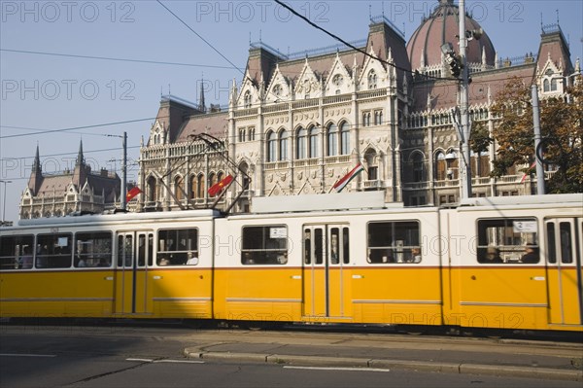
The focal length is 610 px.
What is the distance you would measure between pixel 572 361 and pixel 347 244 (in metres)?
6.03

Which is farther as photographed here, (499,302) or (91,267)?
(91,267)

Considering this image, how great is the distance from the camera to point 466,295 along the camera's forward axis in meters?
13.3

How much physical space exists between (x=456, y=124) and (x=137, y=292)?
477 inches

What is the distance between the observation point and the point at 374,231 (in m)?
14.4

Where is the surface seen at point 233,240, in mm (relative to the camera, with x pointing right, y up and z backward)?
(-1504, -1214, -15820)

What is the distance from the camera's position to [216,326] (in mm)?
16781

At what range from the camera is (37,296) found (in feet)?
58.2

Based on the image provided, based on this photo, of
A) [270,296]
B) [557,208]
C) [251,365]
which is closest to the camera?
[251,365]

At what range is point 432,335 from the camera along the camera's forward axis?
547 inches

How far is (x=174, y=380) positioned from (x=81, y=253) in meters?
9.42

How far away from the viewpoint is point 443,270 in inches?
538

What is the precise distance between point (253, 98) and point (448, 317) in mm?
52480

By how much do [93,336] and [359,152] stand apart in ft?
142

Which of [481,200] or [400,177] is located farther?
[400,177]

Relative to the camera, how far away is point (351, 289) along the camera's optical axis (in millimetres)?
14422

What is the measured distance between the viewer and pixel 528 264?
12883 millimetres

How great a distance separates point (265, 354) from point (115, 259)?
762cm

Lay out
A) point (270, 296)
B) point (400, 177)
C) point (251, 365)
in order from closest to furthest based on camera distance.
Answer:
point (251, 365) → point (270, 296) → point (400, 177)

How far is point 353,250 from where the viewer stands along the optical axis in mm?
14516

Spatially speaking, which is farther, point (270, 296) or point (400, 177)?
point (400, 177)

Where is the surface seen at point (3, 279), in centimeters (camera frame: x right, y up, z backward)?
(-866, -257, -1828)

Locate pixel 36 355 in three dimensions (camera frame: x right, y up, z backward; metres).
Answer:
(-5.05, -3.19, -12.03)
